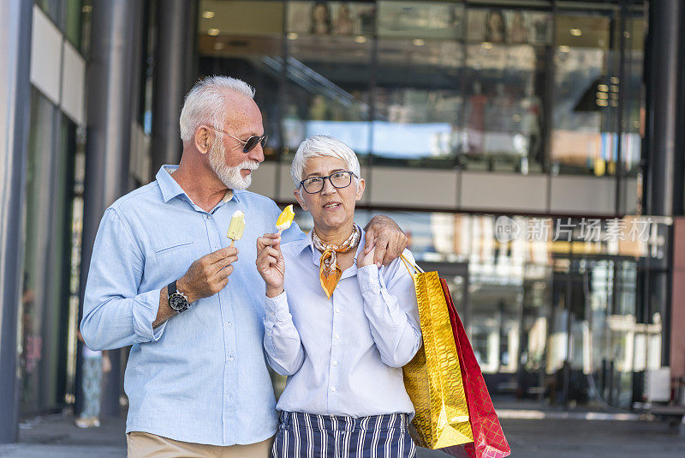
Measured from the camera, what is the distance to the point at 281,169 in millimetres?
17344

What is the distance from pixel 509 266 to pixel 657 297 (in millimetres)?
2641

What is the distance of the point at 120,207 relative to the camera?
2783mm

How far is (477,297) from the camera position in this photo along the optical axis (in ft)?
57.3

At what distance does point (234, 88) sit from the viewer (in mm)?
2924

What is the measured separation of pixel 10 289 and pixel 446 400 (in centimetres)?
657

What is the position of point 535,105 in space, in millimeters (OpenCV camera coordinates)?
(3708, -2360, 18109)

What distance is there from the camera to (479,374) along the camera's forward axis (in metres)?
2.83

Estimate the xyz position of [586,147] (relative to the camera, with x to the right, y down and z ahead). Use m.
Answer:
(4.66, -1.54, 17.97)

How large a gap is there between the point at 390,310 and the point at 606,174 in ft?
52.3

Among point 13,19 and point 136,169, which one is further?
point 136,169

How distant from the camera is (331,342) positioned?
2764 mm

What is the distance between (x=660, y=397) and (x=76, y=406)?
8439mm

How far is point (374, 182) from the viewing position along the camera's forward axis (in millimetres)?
17531

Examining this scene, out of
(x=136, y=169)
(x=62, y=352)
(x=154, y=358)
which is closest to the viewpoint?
(x=154, y=358)

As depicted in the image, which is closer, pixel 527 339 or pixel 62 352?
pixel 62 352

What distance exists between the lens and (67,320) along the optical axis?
12938mm

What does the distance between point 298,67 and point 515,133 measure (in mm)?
4313

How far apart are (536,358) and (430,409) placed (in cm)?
1520

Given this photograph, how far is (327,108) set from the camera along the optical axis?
17.7 metres

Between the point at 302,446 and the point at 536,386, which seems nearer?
the point at 302,446

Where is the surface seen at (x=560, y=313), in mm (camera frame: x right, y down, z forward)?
(4044, 1565, 17500)

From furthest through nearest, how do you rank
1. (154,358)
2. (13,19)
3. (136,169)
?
(136,169) > (13,19) > (154,358)
